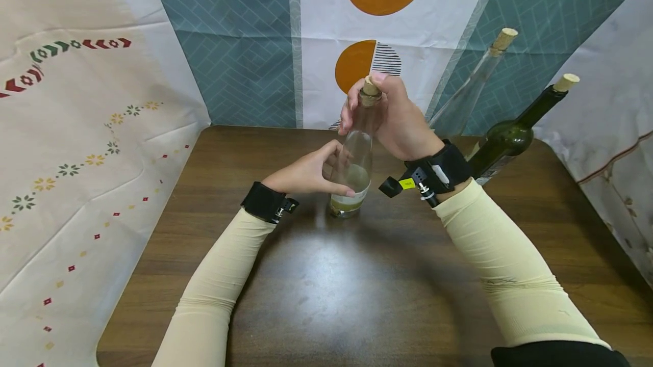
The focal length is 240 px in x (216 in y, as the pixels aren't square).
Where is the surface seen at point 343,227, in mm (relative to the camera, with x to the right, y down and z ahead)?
(30, 105, 525)

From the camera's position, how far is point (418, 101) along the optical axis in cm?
60.4

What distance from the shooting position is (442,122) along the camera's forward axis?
1.607 feet

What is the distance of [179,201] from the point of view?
0.532m

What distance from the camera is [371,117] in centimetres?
31.0

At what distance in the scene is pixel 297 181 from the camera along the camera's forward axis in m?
0.395

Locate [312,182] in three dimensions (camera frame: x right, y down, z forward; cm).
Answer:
(-2.9, -0.3, 39.5)

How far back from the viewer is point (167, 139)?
64.7cm

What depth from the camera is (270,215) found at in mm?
397

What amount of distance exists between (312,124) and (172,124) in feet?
1.197

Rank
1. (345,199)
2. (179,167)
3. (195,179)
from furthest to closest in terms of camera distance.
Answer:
(179,167)
(195,179)
(345,199)

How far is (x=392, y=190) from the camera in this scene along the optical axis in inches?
13.28

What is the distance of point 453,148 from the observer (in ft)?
0.971

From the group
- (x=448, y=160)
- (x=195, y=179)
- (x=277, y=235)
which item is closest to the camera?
(x=448, y=160)

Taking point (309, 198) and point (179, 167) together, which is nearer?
point (309, 198)

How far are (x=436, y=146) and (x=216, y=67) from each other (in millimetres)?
511

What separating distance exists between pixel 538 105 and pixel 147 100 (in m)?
0.774

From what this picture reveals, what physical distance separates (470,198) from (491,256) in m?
0.087

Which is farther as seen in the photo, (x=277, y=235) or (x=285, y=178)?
(x=277, y=235)

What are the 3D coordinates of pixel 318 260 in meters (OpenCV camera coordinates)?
(-0.023, 0.168, 0.479)

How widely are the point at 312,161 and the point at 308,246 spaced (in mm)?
204

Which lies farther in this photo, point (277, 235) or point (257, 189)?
point (277, 235)

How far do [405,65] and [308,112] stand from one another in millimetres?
265
